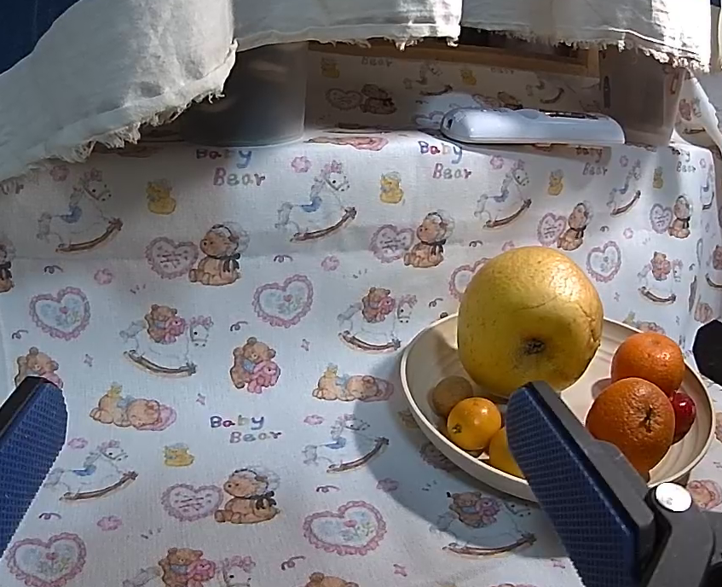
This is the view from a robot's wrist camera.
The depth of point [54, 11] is 5.4 in.
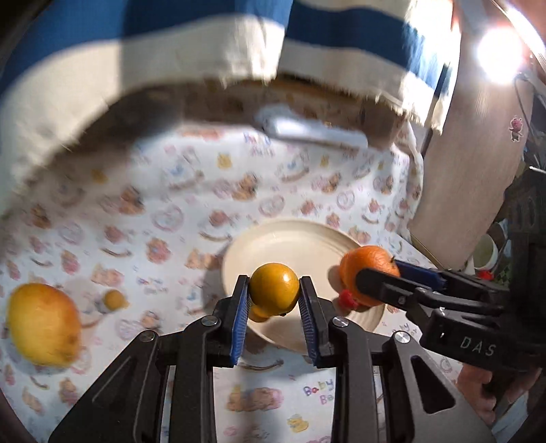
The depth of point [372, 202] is 13.3 in.
